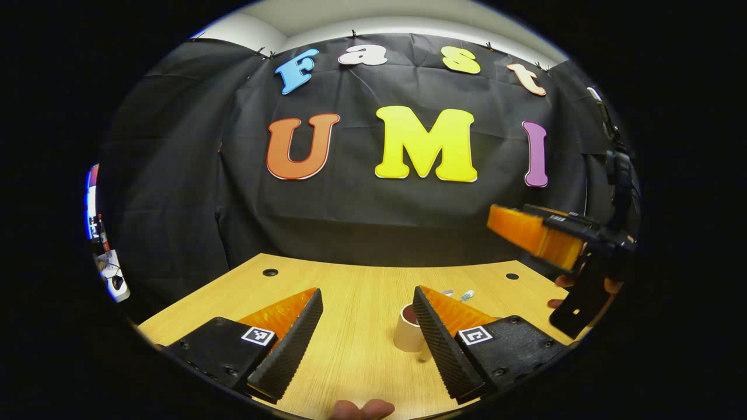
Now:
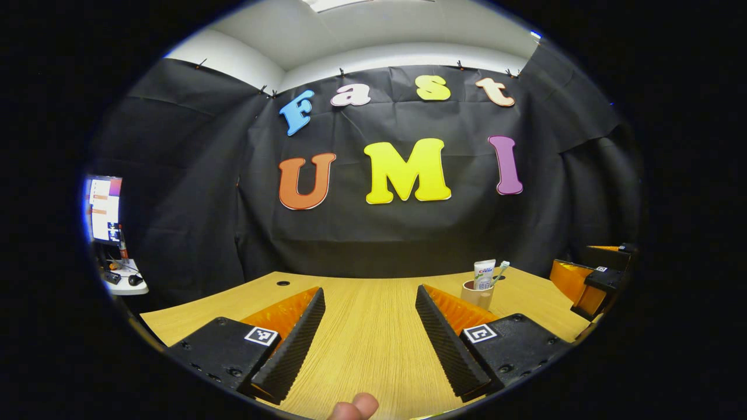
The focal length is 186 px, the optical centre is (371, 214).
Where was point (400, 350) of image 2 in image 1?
hidden
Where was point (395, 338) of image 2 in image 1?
hidden
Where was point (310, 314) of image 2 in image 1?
on the gripper
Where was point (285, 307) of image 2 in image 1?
on the gripper
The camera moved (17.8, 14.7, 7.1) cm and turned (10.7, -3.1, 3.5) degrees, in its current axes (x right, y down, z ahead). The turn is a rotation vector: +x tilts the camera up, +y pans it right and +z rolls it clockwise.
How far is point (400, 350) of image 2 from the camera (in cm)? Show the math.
Match in image 1: hidden, so can't triangulate
Depth ≈ 24.4 cm
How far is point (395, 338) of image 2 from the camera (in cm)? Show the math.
Match in image 1: hidden, so can't triangulate
Depth ≈ 28.7 cm
